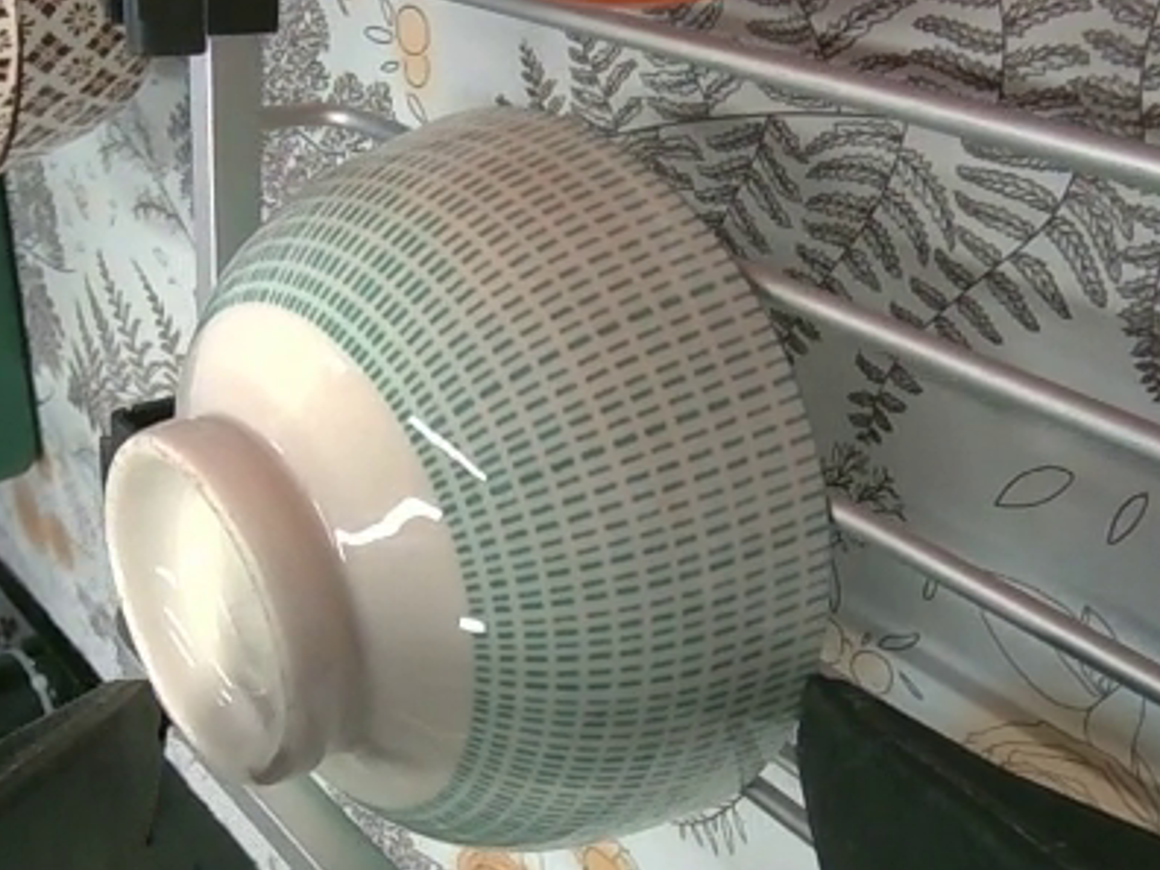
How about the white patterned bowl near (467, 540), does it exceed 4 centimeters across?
yes
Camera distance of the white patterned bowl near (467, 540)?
12.6 centimeters
